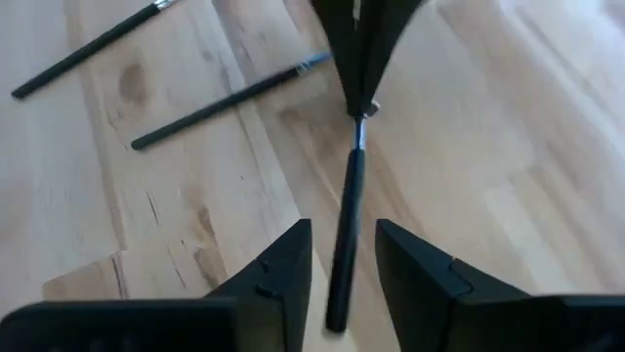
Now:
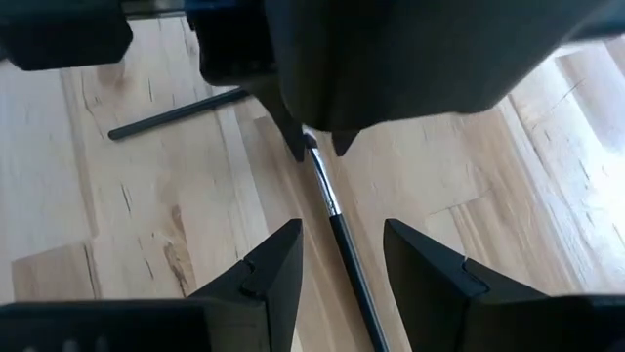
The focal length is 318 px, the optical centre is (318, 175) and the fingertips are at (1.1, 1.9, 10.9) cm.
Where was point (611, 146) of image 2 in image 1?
out of view
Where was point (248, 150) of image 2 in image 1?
[274, 143]
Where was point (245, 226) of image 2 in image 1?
[278, 222]
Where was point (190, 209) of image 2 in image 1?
[220, 211]
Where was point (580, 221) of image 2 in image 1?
out of view
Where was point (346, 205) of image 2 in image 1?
[389, 190]
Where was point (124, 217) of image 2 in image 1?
[151, 226]
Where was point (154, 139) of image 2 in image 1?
[177, 144]
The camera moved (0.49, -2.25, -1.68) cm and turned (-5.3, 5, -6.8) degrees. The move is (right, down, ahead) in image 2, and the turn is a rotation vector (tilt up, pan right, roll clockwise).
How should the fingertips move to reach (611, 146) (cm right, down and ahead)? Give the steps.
In image 1: out of view, so can't triangulate
Estimated depth ≈ 20.5 cm
Right of the camera ≈ 19.2 cm
Down from the camera ≈ -1.9 cm
From the fingertips = (right, down, depth) - fingertips = (19.2, -1.9, 20.5) - (1.1, 1.9, 10.9) = (18.1, -3.8, 9.6) cm
Between the fingers? no
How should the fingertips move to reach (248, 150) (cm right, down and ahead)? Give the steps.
In image 1: (274, 143)
Lens distortion: small
With the camera's turn undone = (274, 143) rotated by (5.3, -5, 6.8) degrees = (251, 105)
Shift in y = 105 - 150 = -45 px
Pixels from centre = 105 - 175 = -70 px
Depth = (focal length * move down - pixels from centre * move ahead) / shift = (318 * (-2.25) - (-70) * (-1.68)) / (-45) = (-715.5 - 117.6) / (-45) = -833.1 / (-45) = 18.5 cm
Right of the camera = (x - centre x) * depth / focal length = (248 - 318) * 18.5 / 318 = -4.1 cm
Down from the camera = (y - centre y) * depth / focal length = (150 - 175) * 18.5 / 318 = -1.5 cm
From the fingertips = (right, down, depth) - fingertips = (-4.1, -1.5, 18.5) - (1.1, 1.9, 10.9) = (-5.2, -3.4, 7.6) cm
Between the fingers? no
